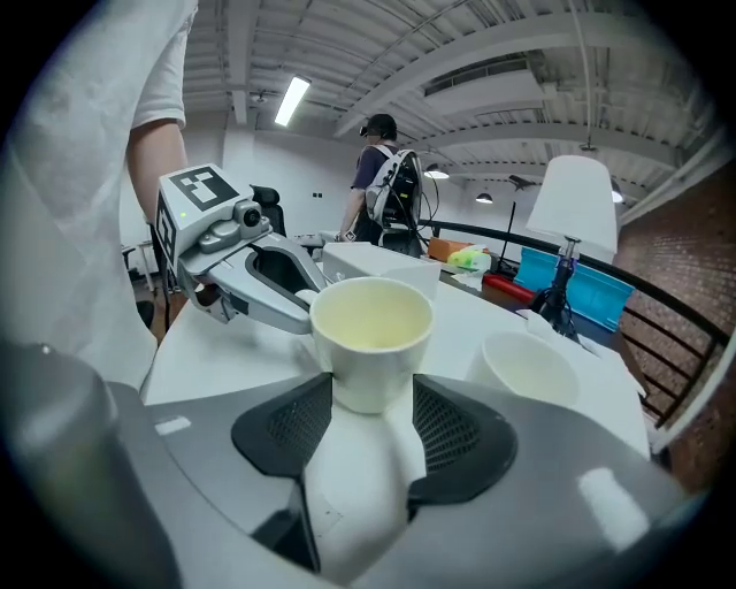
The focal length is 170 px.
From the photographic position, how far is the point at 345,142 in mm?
3257

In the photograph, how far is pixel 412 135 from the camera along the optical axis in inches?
121.93

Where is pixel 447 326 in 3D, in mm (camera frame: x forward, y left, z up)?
(265, -126, -57)

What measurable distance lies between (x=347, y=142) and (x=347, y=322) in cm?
470.1

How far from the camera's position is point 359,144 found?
3403 millimetres

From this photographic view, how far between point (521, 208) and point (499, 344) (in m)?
5.94

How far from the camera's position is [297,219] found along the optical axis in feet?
11.08

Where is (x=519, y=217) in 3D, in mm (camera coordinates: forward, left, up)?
(3782, -4192, 2059)

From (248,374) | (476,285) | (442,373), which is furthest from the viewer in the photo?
(476,285)

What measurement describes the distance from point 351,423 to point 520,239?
1682mm

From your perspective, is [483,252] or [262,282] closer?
[262,282]

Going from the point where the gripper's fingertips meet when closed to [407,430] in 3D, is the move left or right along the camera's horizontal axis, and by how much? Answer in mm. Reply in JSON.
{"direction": "right", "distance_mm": 38}

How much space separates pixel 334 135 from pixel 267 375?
453.9cm

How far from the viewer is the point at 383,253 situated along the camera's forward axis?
1.285 ft

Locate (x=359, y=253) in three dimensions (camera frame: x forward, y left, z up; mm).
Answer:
(372, 23, 82)

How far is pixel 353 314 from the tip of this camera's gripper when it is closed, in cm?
4.9

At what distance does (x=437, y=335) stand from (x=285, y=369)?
8.08 inches

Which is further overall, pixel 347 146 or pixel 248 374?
pixel 347 146

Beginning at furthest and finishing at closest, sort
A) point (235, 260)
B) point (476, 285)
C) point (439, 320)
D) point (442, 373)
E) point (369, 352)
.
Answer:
point (476, 285)
point (439, 320)
point (442, 373)
point (235, 260)
point (369, 352)

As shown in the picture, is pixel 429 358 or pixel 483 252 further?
pixel 483 252

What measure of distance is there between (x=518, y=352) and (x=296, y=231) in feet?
13.04

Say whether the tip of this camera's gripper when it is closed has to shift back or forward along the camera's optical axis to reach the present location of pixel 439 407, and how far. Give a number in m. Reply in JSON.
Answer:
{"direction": "back", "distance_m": 0.031}

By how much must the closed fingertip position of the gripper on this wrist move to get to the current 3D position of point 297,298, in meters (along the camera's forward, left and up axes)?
(0.029, 0.052, 0.047)

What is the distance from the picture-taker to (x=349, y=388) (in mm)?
112

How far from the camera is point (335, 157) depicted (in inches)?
129.68

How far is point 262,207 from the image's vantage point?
48.88 inches

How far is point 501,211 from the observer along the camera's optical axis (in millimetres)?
4119
